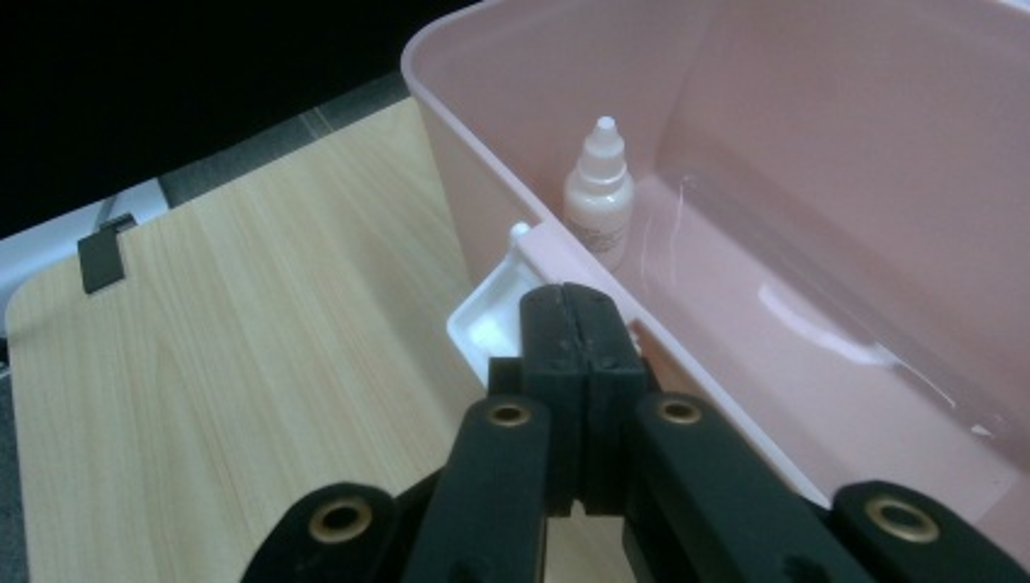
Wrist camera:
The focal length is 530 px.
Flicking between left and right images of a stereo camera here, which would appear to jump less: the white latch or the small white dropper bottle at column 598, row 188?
The small white dropper bottle
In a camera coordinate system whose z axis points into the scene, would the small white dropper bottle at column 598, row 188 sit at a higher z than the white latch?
Yes
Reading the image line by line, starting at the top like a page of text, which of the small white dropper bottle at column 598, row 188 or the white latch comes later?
The white latch
